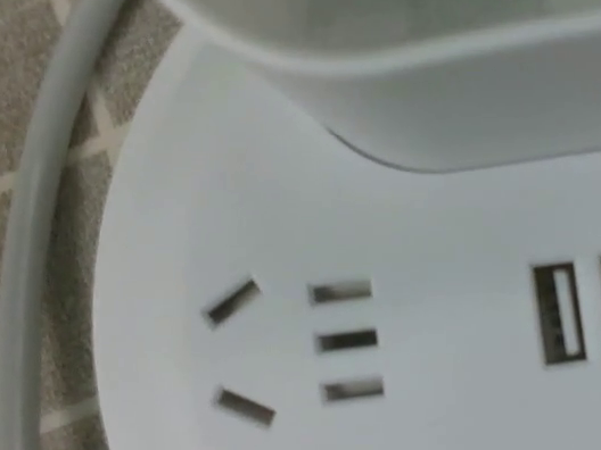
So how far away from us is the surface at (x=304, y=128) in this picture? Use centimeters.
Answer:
13.3 cm
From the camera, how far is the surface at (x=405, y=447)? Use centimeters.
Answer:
12.8 cm
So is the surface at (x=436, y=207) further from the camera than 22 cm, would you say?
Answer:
no
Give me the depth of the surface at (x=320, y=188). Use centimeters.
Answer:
13.2 cm
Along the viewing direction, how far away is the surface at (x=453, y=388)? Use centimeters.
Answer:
12.7 cm
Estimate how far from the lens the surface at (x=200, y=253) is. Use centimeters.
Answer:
13.6 cm
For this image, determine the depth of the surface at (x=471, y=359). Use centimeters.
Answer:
12.7 cm
